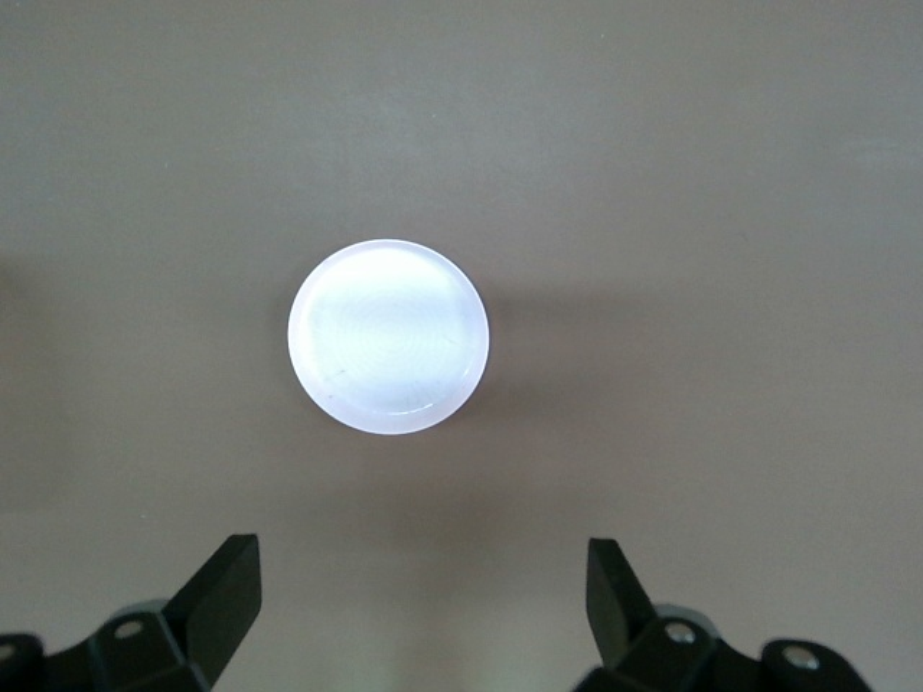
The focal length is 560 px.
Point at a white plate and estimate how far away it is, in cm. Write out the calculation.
Location: (390, 335)
Edge pixels: (289, 336), (488, 336)
Size in pixels = 488 − 289 = 199 px
Physical size ≈ 18.3 cm
Depth = focal length × physical size ÷ size in pixels = 560 × 18.3 ÷ 199 = 51.5 cm
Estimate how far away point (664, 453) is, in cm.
56.6
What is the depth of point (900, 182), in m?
0.514
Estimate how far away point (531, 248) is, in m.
0.517
